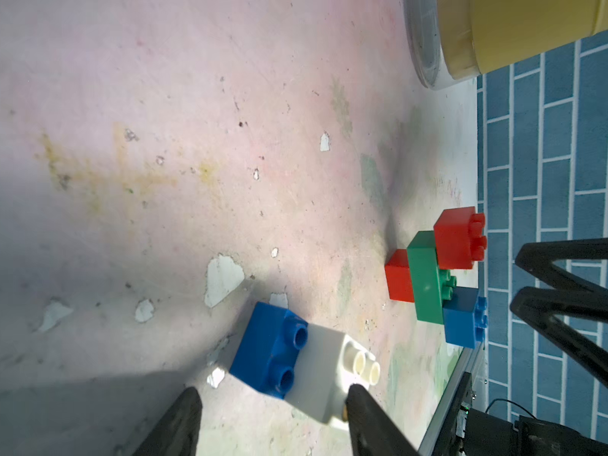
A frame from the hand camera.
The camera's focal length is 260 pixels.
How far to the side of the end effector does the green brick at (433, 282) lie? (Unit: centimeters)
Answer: It's 11.7 cm to the right.
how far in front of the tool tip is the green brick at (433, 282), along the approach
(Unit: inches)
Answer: About 3.6 in along the axis.
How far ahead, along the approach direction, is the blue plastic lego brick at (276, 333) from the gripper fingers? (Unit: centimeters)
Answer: 1.3 cm or so.
